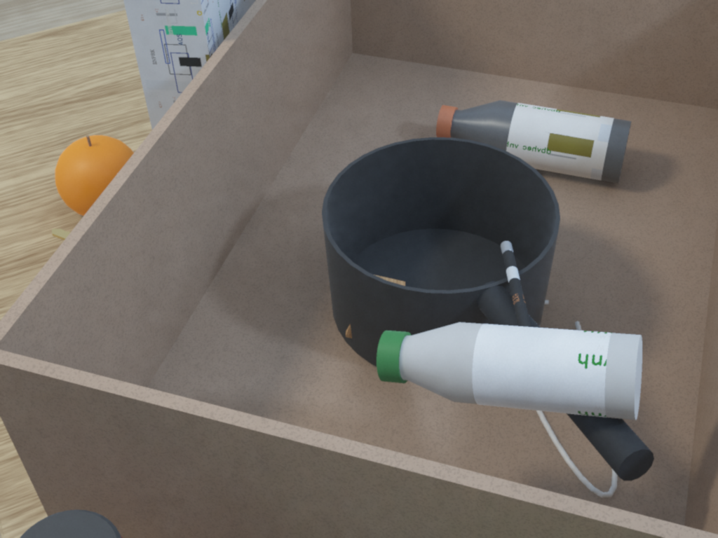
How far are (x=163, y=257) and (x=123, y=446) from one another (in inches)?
7.67

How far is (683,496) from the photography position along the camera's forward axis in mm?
634

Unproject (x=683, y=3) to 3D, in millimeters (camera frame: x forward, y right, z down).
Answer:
(877, 294, -240)

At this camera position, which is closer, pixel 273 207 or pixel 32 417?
pixel 32 417

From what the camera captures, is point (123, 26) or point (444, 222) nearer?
point (444, 222)

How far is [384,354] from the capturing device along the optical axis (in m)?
0.55

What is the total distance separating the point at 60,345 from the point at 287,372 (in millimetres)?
187

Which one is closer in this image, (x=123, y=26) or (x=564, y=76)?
(x=564, y=76)

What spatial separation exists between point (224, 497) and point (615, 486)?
264 millimetres

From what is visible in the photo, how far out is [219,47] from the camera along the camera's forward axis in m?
0.73

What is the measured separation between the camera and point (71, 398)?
51.4cm

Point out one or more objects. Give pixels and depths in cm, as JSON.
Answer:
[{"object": "pen", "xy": [515, 285], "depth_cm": 62.5}]

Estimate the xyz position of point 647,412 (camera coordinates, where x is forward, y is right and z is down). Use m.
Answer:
(0.683, 0.203, 0.101)

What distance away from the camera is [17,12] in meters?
2.37

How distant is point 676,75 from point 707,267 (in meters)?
0.23

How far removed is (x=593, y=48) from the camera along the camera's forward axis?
93.6 cm

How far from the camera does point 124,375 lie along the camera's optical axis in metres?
0.67

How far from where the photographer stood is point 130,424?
51.3cm
